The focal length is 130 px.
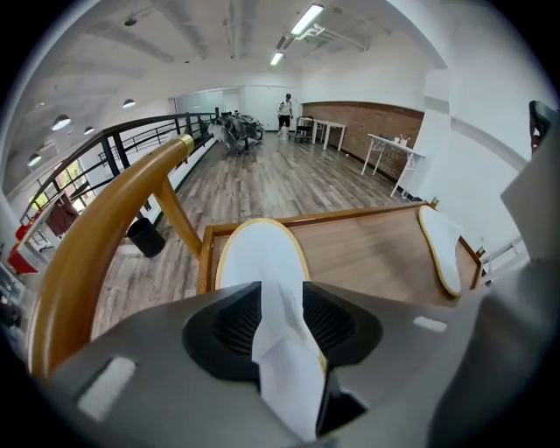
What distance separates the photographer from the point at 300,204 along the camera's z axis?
140.0 cm

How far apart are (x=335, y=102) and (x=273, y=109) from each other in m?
2.93

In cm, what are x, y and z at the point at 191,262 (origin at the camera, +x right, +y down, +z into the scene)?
(-65.6, 31.2, 82.8)

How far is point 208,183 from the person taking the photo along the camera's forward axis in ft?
5.49

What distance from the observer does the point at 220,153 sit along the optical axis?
2768 mm

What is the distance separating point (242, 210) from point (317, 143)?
3858mm

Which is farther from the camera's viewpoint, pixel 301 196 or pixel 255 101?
pixel 255 101

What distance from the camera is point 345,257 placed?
1.205ft

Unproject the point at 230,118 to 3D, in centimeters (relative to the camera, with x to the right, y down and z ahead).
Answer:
(-153.7, -307.0, 328.3)

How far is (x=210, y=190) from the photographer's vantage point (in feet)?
5.06

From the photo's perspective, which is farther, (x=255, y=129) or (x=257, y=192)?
(x=255, y=129)

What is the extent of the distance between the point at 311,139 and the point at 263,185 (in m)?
3.63

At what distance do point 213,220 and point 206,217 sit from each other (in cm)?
9.4

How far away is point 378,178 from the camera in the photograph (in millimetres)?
2147

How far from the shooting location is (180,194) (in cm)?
145.6

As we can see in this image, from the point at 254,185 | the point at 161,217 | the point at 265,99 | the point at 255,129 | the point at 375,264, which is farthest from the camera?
the point at 265,99

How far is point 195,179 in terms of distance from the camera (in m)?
1.76

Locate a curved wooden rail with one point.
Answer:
(96, 254)
